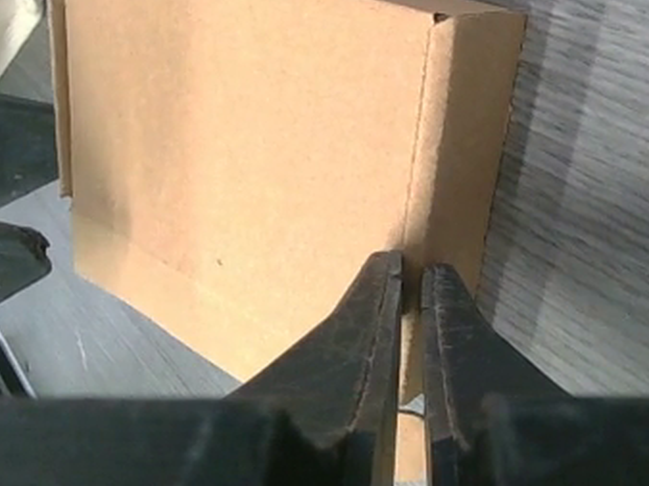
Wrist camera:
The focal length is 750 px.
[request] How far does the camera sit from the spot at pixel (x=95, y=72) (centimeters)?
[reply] 20.6 cm
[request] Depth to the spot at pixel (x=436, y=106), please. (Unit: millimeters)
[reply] 131 mm
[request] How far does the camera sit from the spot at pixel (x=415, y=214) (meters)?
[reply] 0.141 m
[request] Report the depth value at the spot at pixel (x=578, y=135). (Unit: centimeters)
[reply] 13.7 cm
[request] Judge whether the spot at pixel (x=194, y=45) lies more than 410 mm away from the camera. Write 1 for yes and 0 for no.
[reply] 0
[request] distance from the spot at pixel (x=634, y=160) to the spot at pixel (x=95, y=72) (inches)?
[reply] 5.6 in
